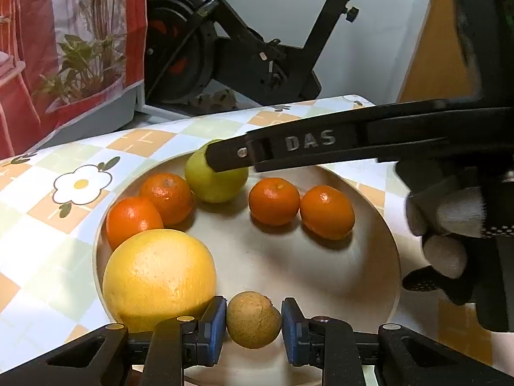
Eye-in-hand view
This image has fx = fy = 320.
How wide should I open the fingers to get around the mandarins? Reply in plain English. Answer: About 3.7 cm, judging by the image.
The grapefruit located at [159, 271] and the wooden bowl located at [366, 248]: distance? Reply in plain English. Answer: Best guess: 15.2 cm.
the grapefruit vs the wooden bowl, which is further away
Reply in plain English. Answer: My answer is the wooden bowl.
